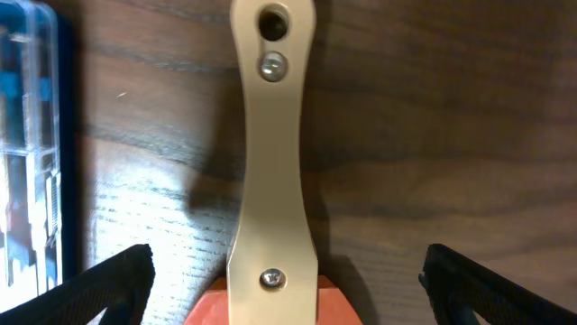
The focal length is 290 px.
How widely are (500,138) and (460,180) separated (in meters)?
0.023

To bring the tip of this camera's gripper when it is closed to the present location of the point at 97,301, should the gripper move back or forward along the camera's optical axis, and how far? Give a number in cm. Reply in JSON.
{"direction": "back", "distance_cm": 2.5}

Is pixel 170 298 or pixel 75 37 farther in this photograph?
pixel 170 298

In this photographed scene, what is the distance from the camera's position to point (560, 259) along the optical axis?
132 mm

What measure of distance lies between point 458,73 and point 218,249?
0.117 meters

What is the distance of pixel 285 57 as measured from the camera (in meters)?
0.091

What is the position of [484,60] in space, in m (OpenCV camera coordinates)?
(0.075, -0.038, 0.109)

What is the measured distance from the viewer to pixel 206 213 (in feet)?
0.385

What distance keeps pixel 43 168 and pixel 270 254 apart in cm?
8.7

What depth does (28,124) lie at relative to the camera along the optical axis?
0.098 metres

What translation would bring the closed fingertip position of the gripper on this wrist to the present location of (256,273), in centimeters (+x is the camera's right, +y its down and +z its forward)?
(-1.1, 0.6, 1.2)

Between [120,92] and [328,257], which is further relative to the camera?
[328,257]

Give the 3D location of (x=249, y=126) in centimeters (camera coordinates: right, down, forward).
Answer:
(-1.2, -1.1, 9.5)

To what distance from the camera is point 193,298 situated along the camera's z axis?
126 mm

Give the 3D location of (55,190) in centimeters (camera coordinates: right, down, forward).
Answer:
(-8.4, 1.0, 10.6)

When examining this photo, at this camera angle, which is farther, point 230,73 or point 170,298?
point 170,298

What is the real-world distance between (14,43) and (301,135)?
9.7 centimetres

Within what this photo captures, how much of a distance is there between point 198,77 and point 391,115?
7.3 centimetres

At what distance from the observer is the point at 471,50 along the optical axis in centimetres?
10.8

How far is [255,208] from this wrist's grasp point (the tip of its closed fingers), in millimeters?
22

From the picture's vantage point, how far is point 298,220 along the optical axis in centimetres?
10.3

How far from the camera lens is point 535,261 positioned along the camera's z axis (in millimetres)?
132

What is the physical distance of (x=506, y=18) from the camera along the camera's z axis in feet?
0.349

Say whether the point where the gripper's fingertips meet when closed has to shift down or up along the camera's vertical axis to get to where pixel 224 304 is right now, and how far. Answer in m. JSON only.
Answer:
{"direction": "down", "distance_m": 0.020}

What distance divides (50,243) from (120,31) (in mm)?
83
